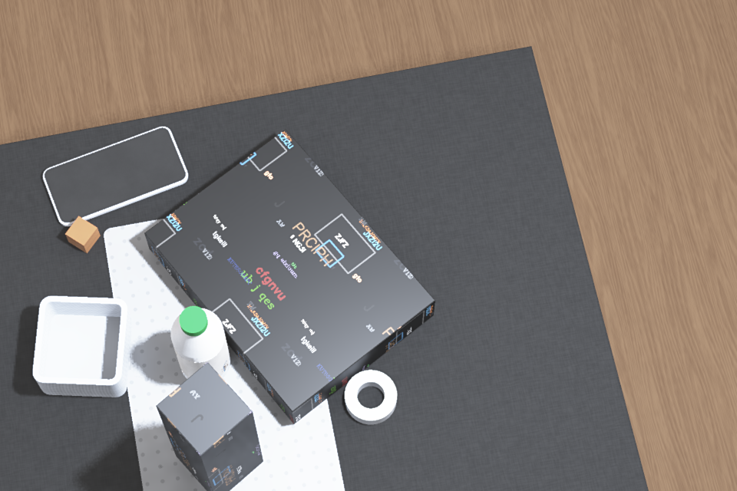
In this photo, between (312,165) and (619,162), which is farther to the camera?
(619,162)

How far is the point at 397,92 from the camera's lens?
221.7 cm

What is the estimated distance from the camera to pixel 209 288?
2.069 m

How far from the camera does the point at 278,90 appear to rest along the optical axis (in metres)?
3.231

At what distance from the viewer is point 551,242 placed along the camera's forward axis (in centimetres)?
215.0

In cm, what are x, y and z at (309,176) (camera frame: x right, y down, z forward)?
(-6.8, -8.0, 211.7)

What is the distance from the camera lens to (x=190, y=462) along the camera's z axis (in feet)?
6.472

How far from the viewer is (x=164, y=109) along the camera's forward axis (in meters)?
3.217

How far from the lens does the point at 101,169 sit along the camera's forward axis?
217.2 centimetres

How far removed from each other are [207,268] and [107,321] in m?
0.138

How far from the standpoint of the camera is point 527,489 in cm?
204.8

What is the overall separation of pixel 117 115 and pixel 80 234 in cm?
111.5

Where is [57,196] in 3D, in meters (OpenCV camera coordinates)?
(-0.368, -0.059, 2.160)

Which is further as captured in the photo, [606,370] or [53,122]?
[53,122]

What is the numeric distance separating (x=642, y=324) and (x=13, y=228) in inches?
50.73

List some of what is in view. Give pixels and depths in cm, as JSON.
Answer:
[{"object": "box", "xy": [211, 430], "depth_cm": 184.5}, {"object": "bin", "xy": [83, 347], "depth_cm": 209.9}]

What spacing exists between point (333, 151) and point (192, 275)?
244mm

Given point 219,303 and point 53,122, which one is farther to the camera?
point 53,122
